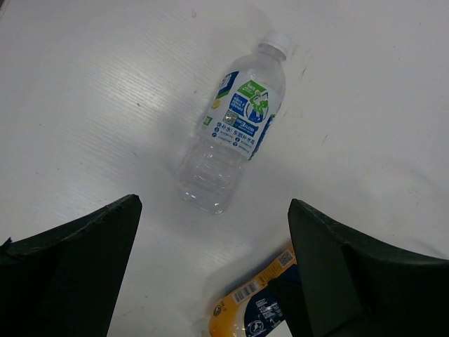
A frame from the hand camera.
what's the side-to-side gap from the fingers to the labelled bottle

2.1 centimetres right

How far does the hand have to reach forward to get level with the labelled bottle?

12.6 centimetres

